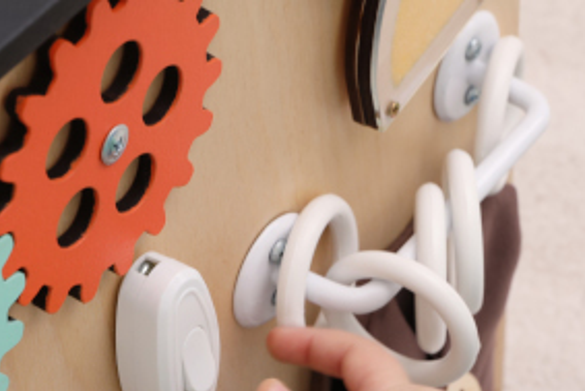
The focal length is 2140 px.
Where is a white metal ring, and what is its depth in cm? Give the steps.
Pixel: (430, 263)
Opposite edges: (430, 183), (430, 354)
Span in the image = 354 - 183 = 171 px
Actual span: about 5.5 cm
Distance = focal length * actual span / span in the image = 2140 * 5.5 / 171 = 68.8 cm
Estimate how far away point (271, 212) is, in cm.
66.0
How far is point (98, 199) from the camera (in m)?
0.58
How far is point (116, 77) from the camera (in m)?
0.58
